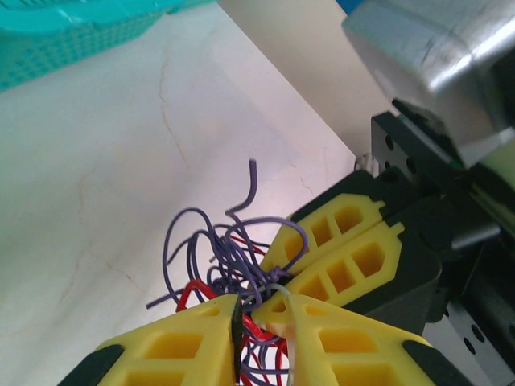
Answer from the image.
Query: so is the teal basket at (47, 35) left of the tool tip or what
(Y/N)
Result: Y
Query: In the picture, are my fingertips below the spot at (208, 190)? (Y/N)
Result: Y.
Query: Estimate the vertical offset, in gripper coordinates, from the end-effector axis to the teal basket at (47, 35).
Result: Go 2.9 in up.
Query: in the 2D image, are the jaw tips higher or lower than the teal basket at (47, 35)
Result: In the 2D image, the jaw tips appear lower than the teal basket at (47, 35).
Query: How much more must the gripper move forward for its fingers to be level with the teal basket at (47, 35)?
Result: About 3.8 in, forward only.
